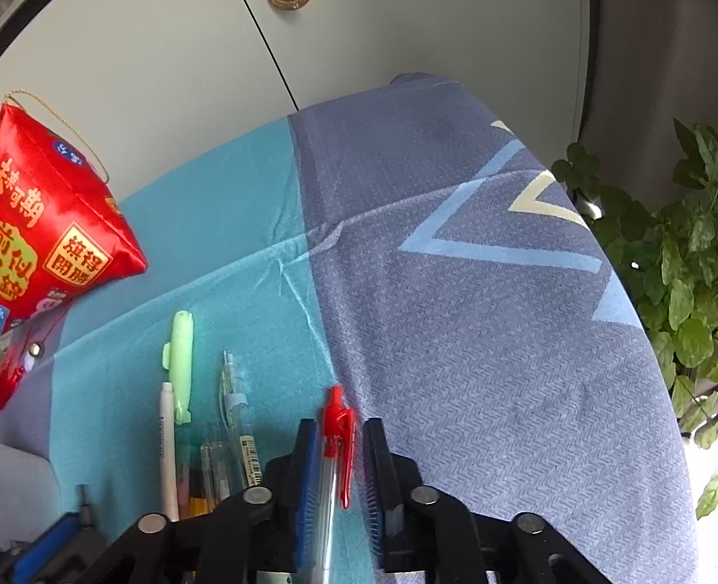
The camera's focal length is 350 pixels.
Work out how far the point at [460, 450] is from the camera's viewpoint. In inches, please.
4.9 inches.
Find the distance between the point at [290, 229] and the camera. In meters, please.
0.211 meters.
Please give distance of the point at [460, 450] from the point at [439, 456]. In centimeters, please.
0.9 centimeters.
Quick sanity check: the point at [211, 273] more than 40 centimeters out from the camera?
Nope.
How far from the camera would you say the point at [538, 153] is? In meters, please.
0.627 meters.
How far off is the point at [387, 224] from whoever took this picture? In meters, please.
0.193 meters.
